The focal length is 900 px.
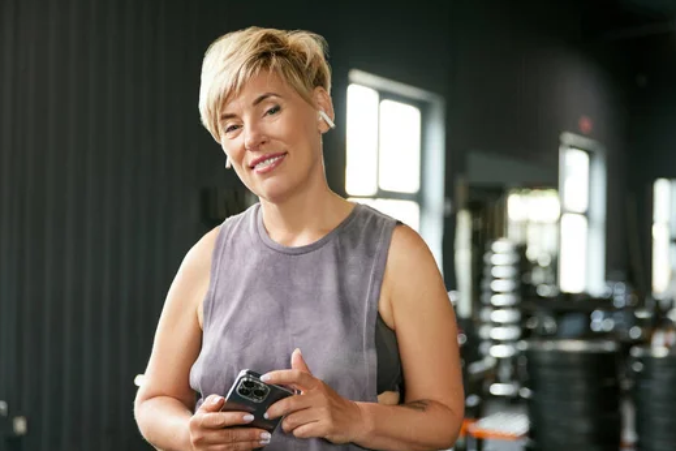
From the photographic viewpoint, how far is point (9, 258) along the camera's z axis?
12.9ft

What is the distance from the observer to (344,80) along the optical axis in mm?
6296

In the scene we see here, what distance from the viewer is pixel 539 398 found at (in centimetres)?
374

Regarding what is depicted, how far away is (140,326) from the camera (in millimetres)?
4639

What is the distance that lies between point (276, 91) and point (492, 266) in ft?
21.2

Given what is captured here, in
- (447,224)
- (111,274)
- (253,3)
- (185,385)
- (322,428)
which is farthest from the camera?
(447,224)

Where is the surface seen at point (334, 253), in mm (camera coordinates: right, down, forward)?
(-5, 36, 1151)

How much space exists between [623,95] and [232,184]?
8.65 m

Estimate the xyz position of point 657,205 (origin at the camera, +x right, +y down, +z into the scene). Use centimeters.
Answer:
(444, -28, 1241)

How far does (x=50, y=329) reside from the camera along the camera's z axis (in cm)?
412

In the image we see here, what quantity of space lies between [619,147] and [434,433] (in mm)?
11854

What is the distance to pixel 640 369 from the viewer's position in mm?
3763

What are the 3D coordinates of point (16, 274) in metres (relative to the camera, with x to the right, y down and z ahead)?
(-1.41, 0.21, 3.96)

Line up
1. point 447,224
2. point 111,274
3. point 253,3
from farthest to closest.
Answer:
point 447,224, point 253,3, point 111,274

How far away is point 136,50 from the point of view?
15.1 feet

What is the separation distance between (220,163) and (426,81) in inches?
108

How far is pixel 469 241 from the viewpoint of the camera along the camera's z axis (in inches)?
298

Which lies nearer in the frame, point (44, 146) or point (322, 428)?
point (322, 428)

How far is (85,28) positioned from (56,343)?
1.49 metres

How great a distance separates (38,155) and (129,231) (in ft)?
2.26

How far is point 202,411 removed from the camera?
3.40ft

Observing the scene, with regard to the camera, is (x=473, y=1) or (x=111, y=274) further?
(x=473, y=1)
